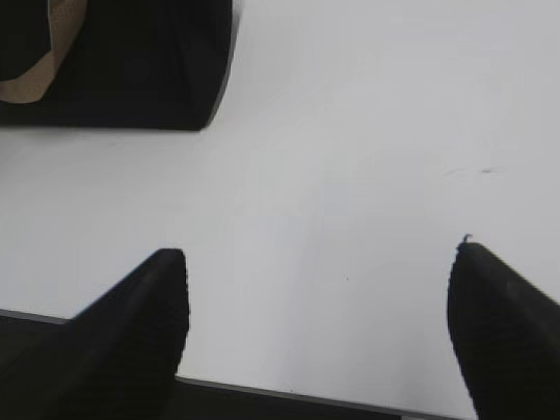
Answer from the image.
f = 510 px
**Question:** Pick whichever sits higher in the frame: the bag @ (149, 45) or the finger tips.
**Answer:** the bag @ (149, 45)

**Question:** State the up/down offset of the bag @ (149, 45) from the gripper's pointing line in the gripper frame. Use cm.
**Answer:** 1.1 cm up

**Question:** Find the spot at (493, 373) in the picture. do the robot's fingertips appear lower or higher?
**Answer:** higher

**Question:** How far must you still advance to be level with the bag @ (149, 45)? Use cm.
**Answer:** 27.1 cm

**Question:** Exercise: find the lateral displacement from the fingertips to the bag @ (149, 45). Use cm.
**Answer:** 11.6 cm left

